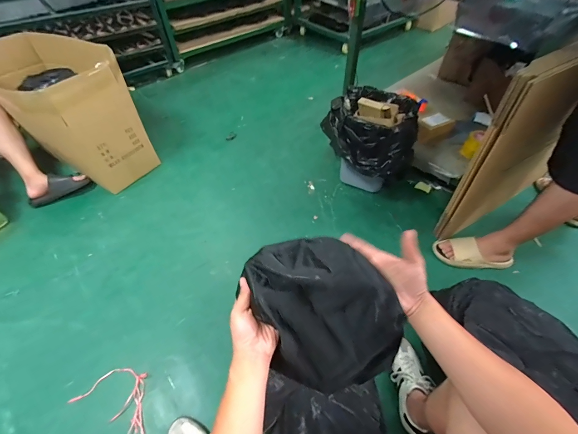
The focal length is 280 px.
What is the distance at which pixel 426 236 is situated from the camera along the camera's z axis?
1.20 m

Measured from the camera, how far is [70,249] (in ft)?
3.98

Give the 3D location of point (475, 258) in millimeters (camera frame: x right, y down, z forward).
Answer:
(714, 159, 1075)

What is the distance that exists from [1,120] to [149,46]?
111.5cm

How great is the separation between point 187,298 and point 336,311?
0.75 metres

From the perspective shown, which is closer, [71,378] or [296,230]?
[71,378]

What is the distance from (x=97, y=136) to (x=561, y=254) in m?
2.05

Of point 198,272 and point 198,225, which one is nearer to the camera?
point 198,272

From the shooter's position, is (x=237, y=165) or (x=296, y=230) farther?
(x=237, y=165)

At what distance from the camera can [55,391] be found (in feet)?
2.90

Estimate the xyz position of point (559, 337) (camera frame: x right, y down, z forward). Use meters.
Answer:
(0.686, 0.306, 0.714)

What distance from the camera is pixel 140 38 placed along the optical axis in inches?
77.78

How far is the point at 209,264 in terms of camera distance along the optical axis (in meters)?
1.16

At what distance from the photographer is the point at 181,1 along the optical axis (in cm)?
209.0

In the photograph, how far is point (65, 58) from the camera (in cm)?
157.0

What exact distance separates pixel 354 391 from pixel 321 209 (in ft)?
2.70

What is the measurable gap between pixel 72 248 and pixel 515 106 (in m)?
1.69

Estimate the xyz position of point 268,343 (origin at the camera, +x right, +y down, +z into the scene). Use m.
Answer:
(-0.033, 0.202, 0.448)

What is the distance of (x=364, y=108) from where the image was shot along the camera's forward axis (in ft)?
3.78

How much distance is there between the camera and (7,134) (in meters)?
1.32

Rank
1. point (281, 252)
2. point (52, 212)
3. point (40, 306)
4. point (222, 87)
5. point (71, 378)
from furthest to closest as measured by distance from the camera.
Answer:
point (222, 87) → point (52, 212) → point (40, 306) → point (71, 378) → point (281, 252)

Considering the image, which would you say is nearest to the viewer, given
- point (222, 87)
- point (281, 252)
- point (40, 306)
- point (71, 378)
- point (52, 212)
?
point (281, 252)

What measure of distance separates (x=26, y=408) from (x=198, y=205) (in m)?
0.90
